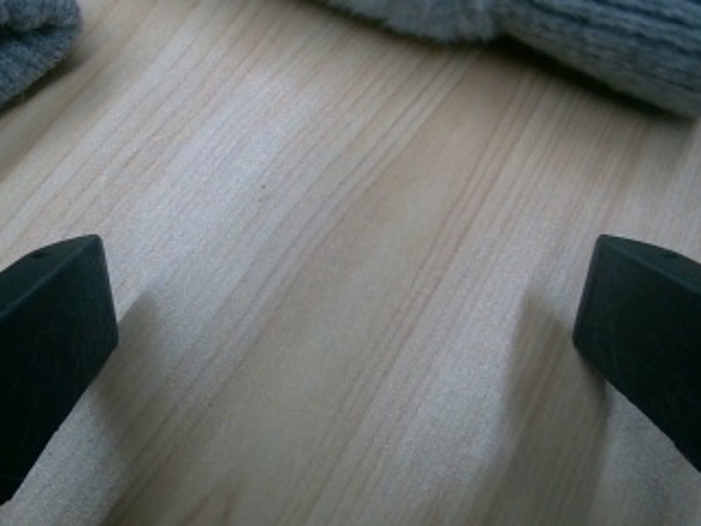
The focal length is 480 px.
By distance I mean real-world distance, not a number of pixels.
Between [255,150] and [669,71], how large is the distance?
0.306ft

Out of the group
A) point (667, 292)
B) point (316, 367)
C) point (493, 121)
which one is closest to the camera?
point (667, 292)

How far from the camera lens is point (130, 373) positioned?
0.090 m

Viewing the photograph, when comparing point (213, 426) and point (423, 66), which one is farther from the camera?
point (423, 66)

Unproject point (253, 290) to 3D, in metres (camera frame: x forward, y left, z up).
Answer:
(0.099, 0.021, -0.006)

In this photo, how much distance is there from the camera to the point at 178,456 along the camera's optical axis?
85 mm

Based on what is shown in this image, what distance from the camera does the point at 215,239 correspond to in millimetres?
102

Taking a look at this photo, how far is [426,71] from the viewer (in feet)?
0.411

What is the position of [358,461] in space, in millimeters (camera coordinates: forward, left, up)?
(88, -1, -37)

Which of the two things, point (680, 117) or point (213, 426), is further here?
point (680, 117)

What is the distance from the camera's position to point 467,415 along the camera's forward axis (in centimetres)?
9.3

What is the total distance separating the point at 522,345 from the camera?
0.100 meters

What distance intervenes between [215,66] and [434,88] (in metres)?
0.057

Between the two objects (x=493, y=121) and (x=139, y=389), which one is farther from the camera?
(x=493, y=121)

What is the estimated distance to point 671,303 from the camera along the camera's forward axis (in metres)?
0.070

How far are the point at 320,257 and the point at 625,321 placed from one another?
0.186ft

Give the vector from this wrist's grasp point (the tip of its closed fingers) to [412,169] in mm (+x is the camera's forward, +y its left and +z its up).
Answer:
(1, -13, 24)

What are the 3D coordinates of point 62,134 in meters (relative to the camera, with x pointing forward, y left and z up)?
(0.109, 0.069, 0.031)

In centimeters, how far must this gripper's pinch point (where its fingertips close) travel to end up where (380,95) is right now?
4.6

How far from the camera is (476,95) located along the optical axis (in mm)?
123

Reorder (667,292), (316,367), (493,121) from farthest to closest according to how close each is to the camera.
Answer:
(493,121), (316,367), (667,292)

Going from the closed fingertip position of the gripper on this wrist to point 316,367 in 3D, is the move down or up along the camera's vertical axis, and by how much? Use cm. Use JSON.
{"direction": "down", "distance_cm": 1.9}

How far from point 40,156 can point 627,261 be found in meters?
0.122

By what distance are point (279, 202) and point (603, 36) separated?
0.268 ft

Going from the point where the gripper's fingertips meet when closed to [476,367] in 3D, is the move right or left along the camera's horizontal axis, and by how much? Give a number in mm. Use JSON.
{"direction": "right", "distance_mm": 24}

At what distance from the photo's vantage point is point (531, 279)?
0.346ft

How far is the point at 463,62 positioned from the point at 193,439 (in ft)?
0.367
